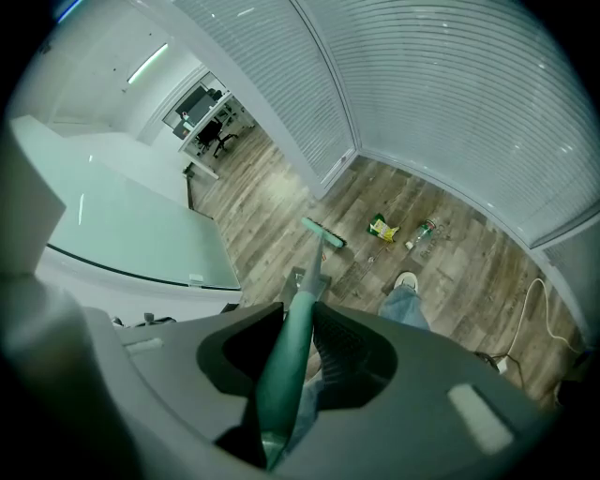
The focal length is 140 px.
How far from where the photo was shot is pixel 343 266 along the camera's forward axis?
0.72 metres

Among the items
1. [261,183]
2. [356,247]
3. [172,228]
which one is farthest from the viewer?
[261,183]

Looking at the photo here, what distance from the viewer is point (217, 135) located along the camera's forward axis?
2.29 m

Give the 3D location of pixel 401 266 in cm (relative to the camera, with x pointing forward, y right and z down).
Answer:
(58.0, 48.1, 14.6)

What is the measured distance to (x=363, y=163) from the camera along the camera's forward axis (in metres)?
0.86

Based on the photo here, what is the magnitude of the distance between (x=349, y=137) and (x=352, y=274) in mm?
847

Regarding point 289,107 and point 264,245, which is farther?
point 264,245

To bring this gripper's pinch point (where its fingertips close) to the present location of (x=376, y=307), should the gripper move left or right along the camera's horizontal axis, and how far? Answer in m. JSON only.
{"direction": "right", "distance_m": 0.363}

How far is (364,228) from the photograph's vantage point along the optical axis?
2.399 feet

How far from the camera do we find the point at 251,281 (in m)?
0.97

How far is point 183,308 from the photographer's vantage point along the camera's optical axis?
65.2 cm

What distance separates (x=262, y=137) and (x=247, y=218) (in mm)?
1392

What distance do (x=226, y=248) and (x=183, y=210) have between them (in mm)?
574

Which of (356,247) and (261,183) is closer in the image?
(356,247)

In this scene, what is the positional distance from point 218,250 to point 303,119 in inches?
45.78

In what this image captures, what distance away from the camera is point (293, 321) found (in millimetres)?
88

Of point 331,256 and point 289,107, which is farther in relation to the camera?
point 331,256

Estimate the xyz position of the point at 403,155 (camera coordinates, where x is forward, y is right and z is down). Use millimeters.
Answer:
(656, 607, -474)

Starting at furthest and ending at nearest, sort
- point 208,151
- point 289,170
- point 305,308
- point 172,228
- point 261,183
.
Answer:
point 208,151 > point 261,183 > point 289,170 > point 172,228 > point 305,308

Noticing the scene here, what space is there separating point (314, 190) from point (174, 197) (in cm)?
301.4

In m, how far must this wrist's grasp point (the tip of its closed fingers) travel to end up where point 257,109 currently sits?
0.62

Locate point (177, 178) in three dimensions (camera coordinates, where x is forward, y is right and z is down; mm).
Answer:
(2890, -3222, -1509)

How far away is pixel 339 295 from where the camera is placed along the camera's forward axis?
26.50 inches

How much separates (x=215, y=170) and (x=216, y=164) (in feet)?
0.79

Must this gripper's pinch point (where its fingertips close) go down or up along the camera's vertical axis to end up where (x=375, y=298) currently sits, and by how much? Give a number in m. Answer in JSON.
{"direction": "down", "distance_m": 0.243}

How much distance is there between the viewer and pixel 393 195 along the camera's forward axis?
0.70 m

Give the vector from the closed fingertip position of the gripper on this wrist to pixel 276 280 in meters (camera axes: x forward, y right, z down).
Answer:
(0.775, -0.148, 0.236)
